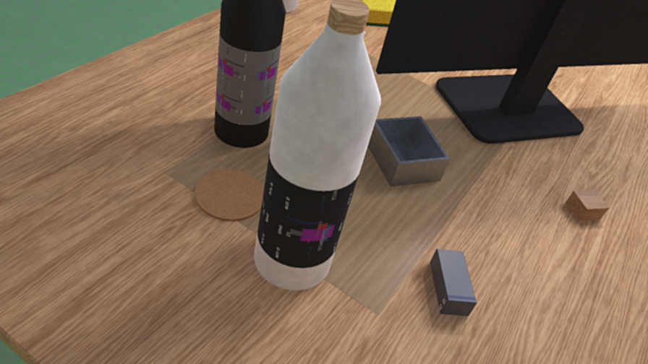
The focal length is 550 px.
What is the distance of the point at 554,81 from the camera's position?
104.4 centimetres

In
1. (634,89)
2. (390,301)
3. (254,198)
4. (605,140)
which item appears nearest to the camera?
(390,301)

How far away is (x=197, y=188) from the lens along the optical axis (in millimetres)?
677

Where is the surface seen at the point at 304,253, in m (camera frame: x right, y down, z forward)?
(-0.020, 0.072, 0.557)

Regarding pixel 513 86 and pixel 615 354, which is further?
pixel 513 86

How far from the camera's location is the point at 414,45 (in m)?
0.774

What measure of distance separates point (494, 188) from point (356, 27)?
446 mm

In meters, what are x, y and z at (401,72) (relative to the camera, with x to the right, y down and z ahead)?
(0.112, -0.159, 0.803)

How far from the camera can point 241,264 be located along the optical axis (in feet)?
2.011

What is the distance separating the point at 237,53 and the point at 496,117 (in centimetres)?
45.8

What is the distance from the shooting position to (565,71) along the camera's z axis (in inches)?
42.57

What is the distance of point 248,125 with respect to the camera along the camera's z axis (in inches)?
28.54

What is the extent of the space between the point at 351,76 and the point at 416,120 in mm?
387

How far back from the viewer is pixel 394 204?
72.5 centimetres

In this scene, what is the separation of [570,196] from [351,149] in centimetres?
45.2

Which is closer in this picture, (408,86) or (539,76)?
(539,76)

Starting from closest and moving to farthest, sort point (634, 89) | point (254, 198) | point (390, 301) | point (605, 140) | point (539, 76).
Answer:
point (390, 301) < point (254, 198) < point (539, 76) < point (605, 140) < point (634, 89)

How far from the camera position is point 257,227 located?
0.655 m

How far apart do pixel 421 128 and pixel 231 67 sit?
29.2cm

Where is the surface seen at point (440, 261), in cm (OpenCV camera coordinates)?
(13.4, 9.1, 63.3)

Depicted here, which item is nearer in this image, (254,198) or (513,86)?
(254,198)

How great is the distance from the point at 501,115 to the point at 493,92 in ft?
0.224

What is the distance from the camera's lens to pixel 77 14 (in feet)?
7.782
